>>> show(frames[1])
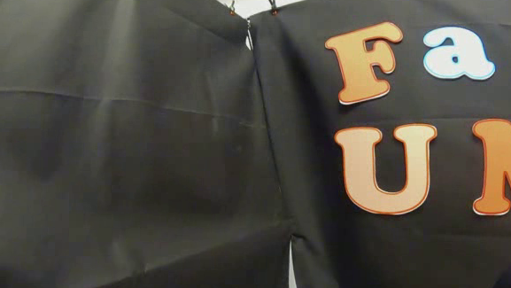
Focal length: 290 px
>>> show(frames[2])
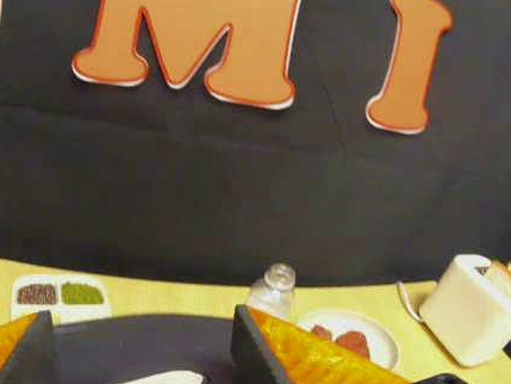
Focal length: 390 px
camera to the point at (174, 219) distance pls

664 mm

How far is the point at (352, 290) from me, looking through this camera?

825 mm

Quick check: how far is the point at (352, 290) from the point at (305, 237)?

209 mm

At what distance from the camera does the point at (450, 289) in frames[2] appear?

705 mm

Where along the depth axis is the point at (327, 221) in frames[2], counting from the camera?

744 mm

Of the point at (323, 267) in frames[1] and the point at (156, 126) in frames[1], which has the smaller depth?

the point at (156, 126) in frames[1]

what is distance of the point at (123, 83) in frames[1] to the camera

550 mm

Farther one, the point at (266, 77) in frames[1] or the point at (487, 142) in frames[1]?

the point at (266, 77) in frames[1]

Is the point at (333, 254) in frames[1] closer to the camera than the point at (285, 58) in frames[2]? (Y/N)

N

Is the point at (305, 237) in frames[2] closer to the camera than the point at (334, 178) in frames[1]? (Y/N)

Y

